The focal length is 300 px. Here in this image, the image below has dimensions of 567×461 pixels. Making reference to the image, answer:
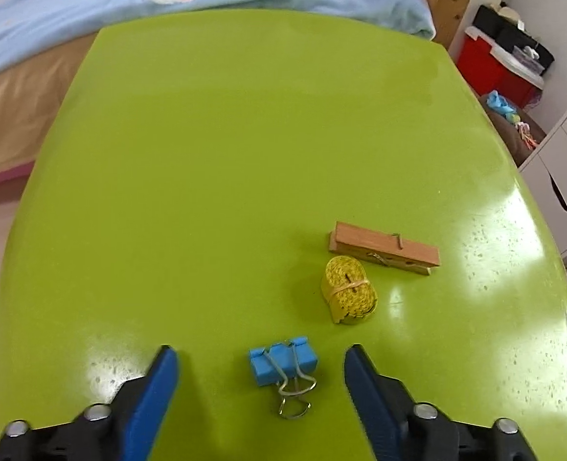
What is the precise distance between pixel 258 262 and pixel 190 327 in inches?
1.72

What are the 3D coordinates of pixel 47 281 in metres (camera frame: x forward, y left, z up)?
(0.120, 0.123, -0.022)

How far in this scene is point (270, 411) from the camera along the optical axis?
4.20 inches

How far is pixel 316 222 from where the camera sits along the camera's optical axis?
0.16 meters

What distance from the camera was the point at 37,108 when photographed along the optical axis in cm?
37.7

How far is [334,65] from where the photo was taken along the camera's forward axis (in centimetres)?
25.9

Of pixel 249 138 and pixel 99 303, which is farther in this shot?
pixel 249 138

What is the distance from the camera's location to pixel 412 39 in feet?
1.18

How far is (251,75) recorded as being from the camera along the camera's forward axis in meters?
0.23

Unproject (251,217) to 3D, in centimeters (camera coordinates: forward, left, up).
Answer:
(15.4, 1.6, 0.7)

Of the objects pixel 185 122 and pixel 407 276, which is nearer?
pixel 407 276

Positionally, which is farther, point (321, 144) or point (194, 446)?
point (321, 144)

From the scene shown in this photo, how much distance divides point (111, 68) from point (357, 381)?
0.32m

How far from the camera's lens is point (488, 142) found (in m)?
0.25

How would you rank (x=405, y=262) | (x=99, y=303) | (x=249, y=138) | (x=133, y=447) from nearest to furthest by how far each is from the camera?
(x=133, y=447) → (x=99, y=303) → (x=405, y=262) → (x=249, y=138)

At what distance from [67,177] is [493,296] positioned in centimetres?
28.1

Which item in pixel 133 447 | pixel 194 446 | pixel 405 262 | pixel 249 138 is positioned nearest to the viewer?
pixel 133 447

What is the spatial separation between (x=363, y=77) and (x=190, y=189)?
203 mm

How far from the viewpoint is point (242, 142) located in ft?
0.60

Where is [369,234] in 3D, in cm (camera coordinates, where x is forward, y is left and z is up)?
(14.4, -4.2, -0.1)

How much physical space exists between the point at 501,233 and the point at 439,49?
1.150 ft

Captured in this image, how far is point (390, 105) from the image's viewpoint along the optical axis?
0.23 m

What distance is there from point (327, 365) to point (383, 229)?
8.2 centimetres
